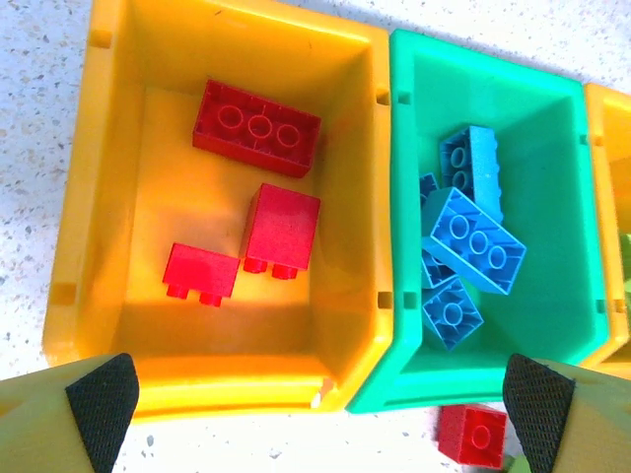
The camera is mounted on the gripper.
- d(the green plastic bin @ <552, 128>, the open-topped yellow-orange plastic bin @ <99, 196>) (mm): 231
- range to the open-topped yellow-orange plastic bin @ <99, 196> (mm): 131
- depth of the green plastic bin @ <552, 128> (mm): 216
- the point at <219, 355> observed depth (mm): 202
- camera range to the point at <176, 158> (mm): 210
- the point at <57, 311> depth value (mm): 119
- foreground pick, the point at <257, 74> vs the point at <551, 54>: point at <257, 74>
